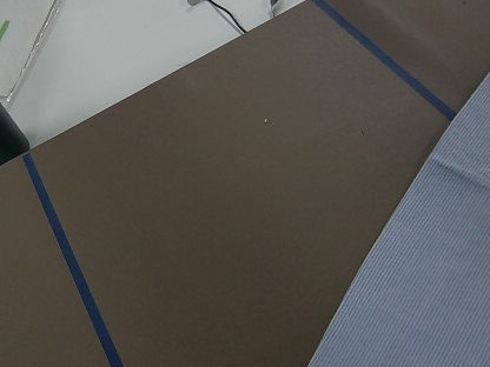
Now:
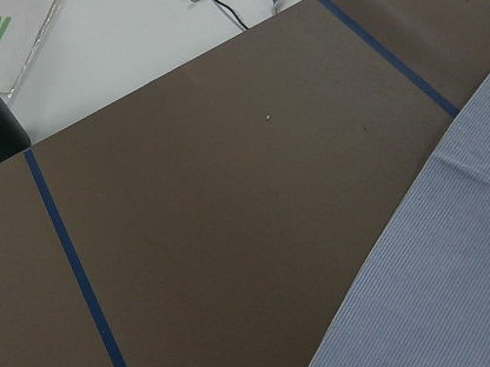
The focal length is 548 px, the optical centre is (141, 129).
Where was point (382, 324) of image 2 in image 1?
[379, 326]
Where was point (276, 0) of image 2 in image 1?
[273, 3]
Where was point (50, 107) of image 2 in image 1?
[48, 110]
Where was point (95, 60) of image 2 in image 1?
[94, 63]
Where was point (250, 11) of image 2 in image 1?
[248, 14]
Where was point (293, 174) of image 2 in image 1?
[291, 177]
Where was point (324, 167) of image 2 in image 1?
[322, 170]
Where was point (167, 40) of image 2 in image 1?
[166, 43]
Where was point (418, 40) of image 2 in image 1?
[415, 43]
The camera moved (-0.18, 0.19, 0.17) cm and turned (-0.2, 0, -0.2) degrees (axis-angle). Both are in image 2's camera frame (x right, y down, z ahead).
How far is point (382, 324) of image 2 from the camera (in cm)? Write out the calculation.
Match in image 1: (379, 326)
Lens distortion: small
With the camera's turn undone = (379, 326) rotated by (0.2, 0, 0.2) degrees = (378, 325)
Disparity in x = 378 - 382 = -4 px, too small to triangulate
Depth: about 45.3 cm
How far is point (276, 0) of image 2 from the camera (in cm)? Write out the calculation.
Match in image 1: (273, 3)
Lens distortion: small
With the camera's turn undone = (273, 3) rotated by (0.2, 0, 0.2) degrees = (274, 1)
Disparity in x = 274 - 276 = -2 px, too small to triangulate
Depth: about 81.8 cm
